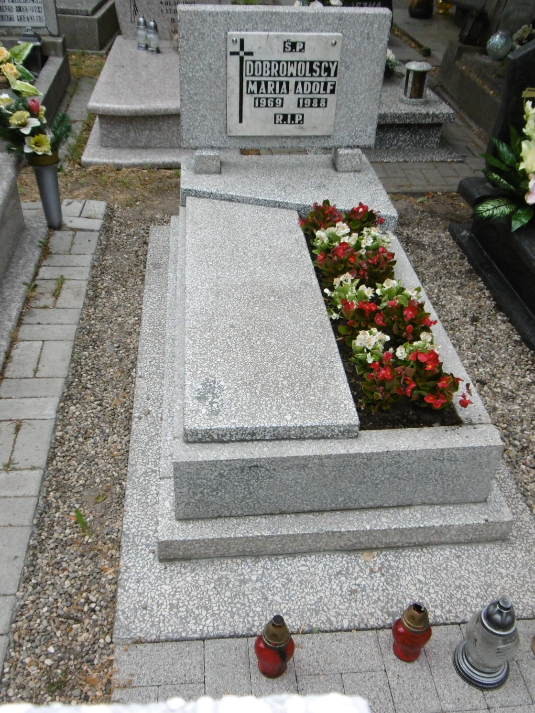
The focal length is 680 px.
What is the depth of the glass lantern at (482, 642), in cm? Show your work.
Edge pixels: (509, 598), (469, 683)
Real span ≈ 20.1 cm
Span in pixels = √((509 − 469)² + (683 − 598)²) = 94 px
Depth = focal length × real span ÷ span in pixels = 680 × 20.1 ÷ 94 = 145.4 cm
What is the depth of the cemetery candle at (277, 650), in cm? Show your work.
Edge pixels: (285, 622), (260, 672)
Real span ≈ 11.9 cm
Span in pixels = √((285 − 260)² + (672 − 622)²) = 56 px
Depth = focal length × real span ÷ span in pixels = 680 × 11.9 ÷ 56 = 144.5 cm
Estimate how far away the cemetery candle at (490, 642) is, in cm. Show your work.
Edge pixels: (507, 597), (472, 685)
Real span ≈ 20.3 cm
Span in pixels = √((507 − 472)² + (685 − 597)²) = 95 px
Depth = focal length × real span ÷ span in pixels = 680 × 20.3 ÷ 95 = 145.3 cm
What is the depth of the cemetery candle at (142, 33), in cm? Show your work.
Edge pixels: (142, 16), (142, 49)
Real span ≈ 22.0 cm
Span in pixels = 49 − 16 = 33 px
Depth = focal length × real span ÷ span in pixels = 680 × 22.0 ÷ 33 = 453.3 cm
